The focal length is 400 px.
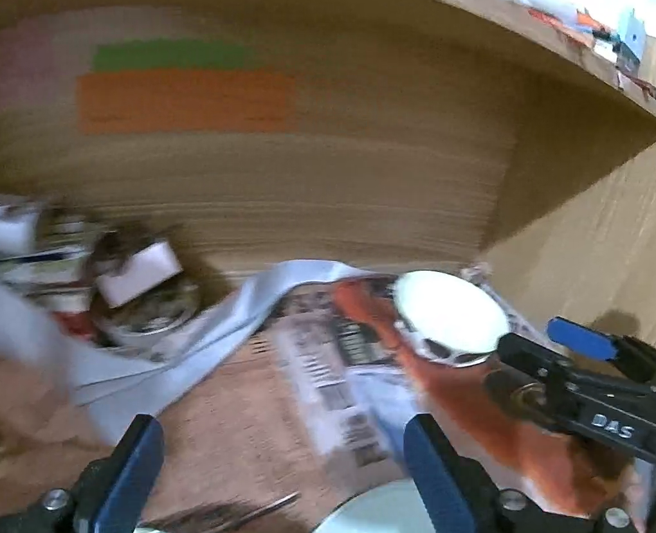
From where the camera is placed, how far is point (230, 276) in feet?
1.46

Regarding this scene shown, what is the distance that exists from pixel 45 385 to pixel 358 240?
37.5cm

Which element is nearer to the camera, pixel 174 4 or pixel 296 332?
pixel 174 4

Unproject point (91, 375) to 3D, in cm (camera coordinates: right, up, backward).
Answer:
(-20.2, -8.9, -28.8)

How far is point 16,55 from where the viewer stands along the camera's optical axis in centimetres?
24.2

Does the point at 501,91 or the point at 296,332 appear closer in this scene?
the point at 296,332

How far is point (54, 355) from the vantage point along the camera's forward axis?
258 millimetres

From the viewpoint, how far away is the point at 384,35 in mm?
365

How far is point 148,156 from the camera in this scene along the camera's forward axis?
349mm

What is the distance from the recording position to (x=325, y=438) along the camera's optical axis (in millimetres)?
291

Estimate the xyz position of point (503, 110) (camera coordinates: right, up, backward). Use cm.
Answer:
(23.1, 20.8, -45.5)

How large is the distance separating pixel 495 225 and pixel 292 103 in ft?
1.07

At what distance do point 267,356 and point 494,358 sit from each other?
247 millimetres

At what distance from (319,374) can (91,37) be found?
1.250ft

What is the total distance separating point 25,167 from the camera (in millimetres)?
298

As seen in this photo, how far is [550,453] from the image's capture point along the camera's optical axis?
0.944 feet

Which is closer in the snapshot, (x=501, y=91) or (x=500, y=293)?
(x=501, y=91)

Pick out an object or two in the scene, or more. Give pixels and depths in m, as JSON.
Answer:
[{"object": "small white bowl", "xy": [453, 319], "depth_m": 0.436}, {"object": "small dish", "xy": [150, 312], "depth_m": 0.334}]
